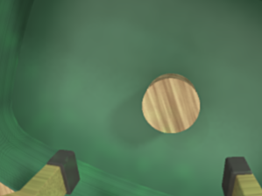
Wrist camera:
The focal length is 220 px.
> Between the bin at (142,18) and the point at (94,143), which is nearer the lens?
bin at (142,18)
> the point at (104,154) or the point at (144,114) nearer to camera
point at (144,114)
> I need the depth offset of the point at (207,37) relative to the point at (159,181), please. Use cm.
-4.3
